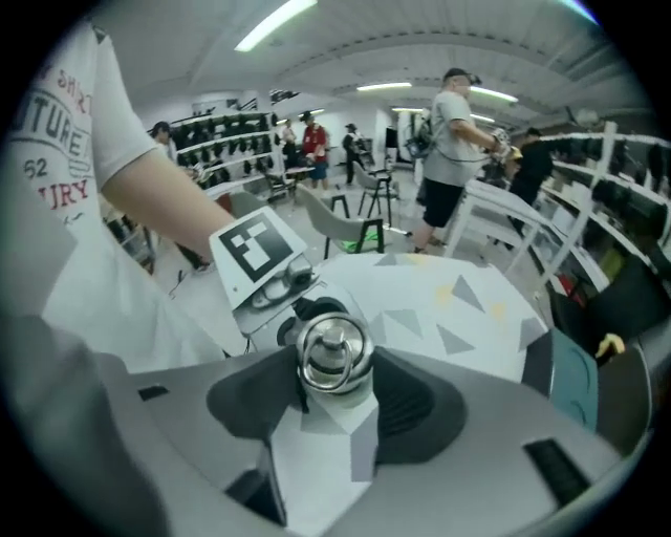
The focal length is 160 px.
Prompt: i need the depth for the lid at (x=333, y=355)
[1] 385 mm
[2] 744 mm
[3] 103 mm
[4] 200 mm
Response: [3]

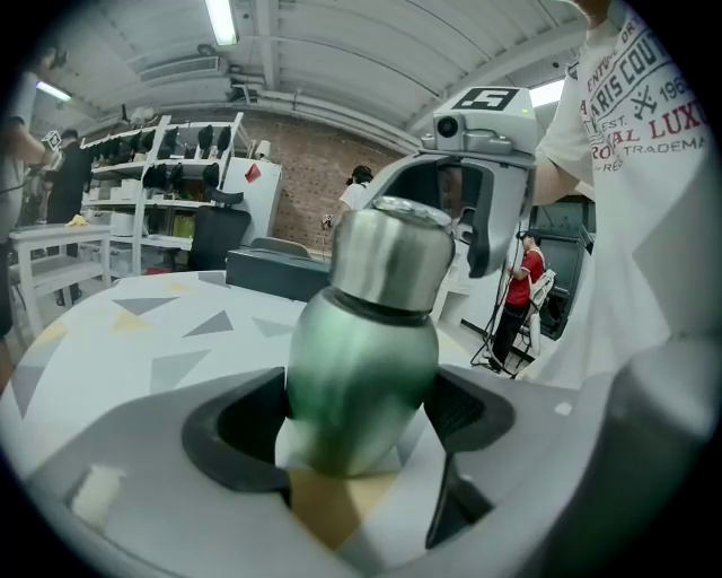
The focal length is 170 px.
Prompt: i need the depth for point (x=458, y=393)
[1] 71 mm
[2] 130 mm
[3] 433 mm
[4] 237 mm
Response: [1]

